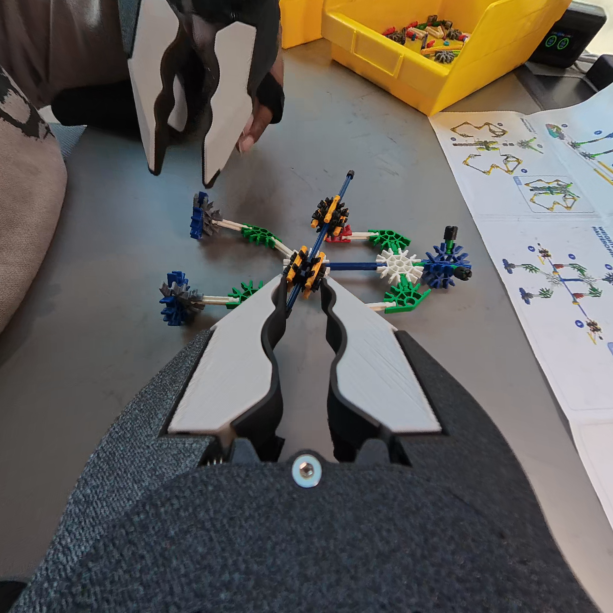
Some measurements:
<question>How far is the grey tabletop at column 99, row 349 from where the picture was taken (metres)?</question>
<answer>0.179 m</answer>
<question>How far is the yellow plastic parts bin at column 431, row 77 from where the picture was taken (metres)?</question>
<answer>0.293 m</answer>
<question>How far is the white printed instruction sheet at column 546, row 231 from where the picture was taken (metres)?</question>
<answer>0.256 m</answer>
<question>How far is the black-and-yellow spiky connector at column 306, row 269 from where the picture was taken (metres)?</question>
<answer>0.149 m</answer>
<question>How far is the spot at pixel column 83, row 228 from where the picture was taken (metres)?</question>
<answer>0.224 m</answer>
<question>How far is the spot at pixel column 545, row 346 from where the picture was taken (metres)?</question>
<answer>0.201 m</answer>
